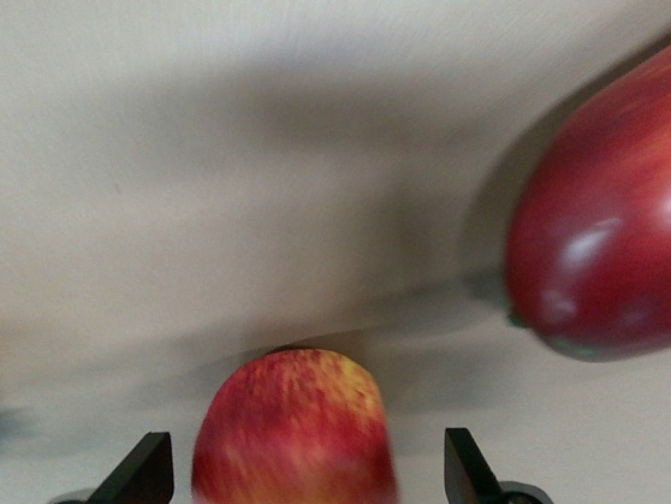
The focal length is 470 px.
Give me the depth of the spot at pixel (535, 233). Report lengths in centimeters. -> Estimated at 11.6 cm.
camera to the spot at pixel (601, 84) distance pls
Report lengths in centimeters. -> It's roughly 13.4 cm from the lens.
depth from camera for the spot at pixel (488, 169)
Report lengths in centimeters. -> The spot at pixel (488, 169) sits about 14.6 cm away.
